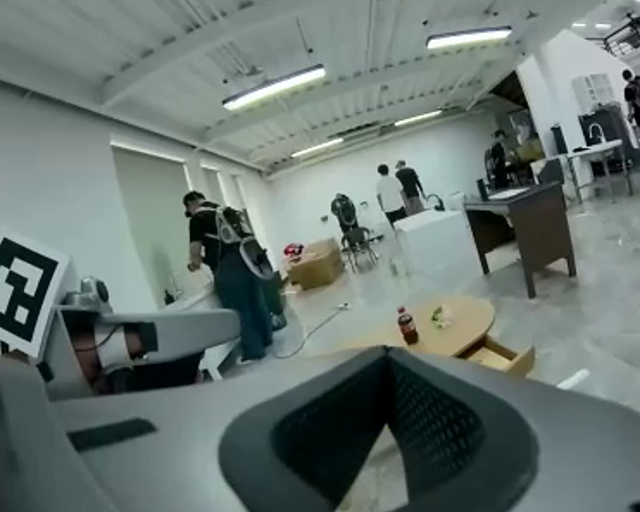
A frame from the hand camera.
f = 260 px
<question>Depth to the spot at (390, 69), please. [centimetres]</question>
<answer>319.5 centimetres</answer>
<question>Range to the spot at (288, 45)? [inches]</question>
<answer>91.1 inches</answer>
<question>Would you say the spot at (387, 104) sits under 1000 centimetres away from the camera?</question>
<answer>yes</answer>
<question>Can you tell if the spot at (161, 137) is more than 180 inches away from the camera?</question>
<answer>no</answer>
